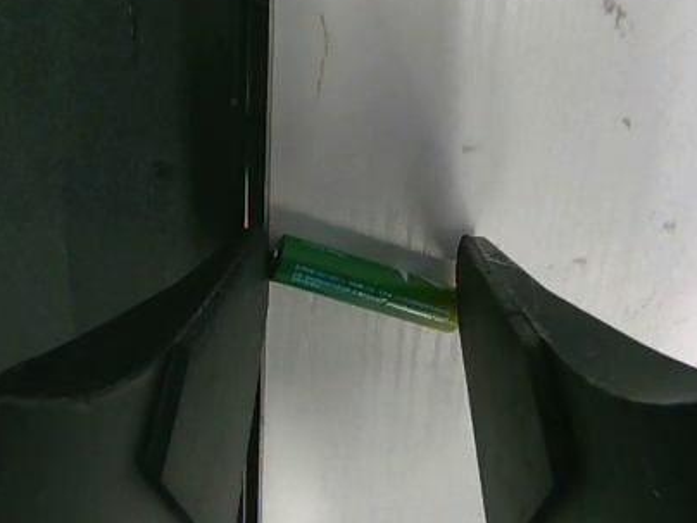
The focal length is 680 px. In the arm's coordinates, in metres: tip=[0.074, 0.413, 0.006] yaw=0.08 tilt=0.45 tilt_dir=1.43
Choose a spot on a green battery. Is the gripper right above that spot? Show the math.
Green battery: at (307, 266)
Going straight down, the gripper lands at: (362, 250)
Offset right in the image ≈ -0.012 m
Offset up in the image ≈ -0.001 m
Image right, in the arm's axes = (cos(yaw), sin(yaw)) = (cos(0.08), sin(0.08)) = (0.997, 0.080)
Image up, in the arm's axes = (-sin(yaw), cos(yaw)) = (-0.080, 0.997)
Move = offset right × image right + offset up × image up = -0.012 × (0.997, 0.080) + (-0.001) × (-0.080, 0.997) = (-0.012, -0.002) m
New position = tip + move = (0.074, 0.413) + (-0.012, -0.002) = (0.062, 0.411) m
Length of the move = √((-0.012)² + (-0.002)²) = 0.012 m
Lined up (within 0.02 m)? 0.012 < 0.02, so yes
